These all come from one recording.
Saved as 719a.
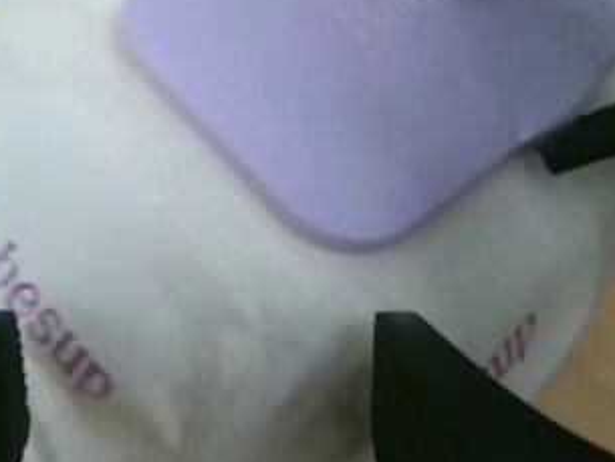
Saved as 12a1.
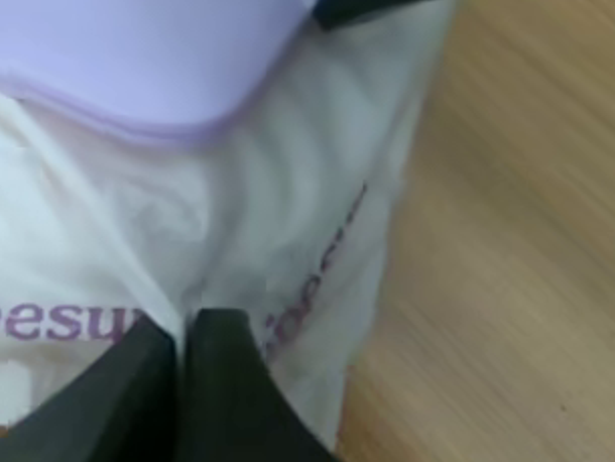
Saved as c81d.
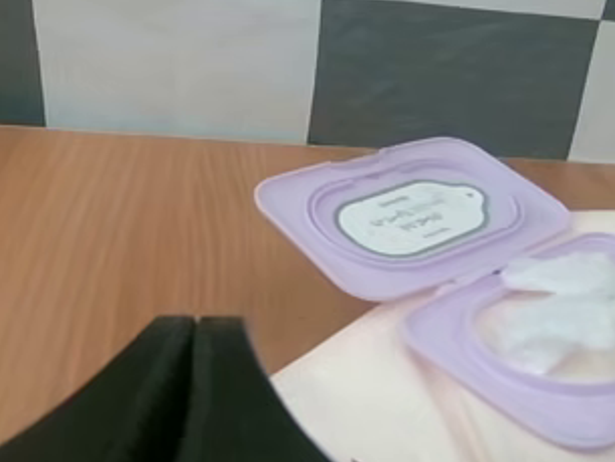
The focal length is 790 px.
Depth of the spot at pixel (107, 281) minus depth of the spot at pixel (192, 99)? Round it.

About -9 centimetres.

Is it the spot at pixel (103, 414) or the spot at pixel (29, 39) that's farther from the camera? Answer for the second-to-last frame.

That's the spot at pixel (29, 39).

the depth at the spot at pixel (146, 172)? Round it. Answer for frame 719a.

13 centimetres from the camera.

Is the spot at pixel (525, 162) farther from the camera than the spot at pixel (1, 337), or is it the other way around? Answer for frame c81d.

The spot at pixel (525, 162) sits farther back.

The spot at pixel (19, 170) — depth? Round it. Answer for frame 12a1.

That's 14 centimetres.

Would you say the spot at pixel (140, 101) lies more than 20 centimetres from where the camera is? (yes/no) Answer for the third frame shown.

Yes.

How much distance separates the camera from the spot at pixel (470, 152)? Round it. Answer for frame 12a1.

23 centimetres from the camera.

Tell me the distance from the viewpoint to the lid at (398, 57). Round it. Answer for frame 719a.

The depth is 15 centimetres.

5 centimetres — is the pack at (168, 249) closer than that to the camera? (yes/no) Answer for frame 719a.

No.

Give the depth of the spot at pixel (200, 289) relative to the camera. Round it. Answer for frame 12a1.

Looks like 15 centimetres.

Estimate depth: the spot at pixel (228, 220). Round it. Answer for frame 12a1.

15 centimetres from the camera.

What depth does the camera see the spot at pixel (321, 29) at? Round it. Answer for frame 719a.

14 centimetres, roughly.

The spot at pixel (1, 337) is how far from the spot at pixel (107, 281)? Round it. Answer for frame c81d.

Straight line: 5 centimetres.

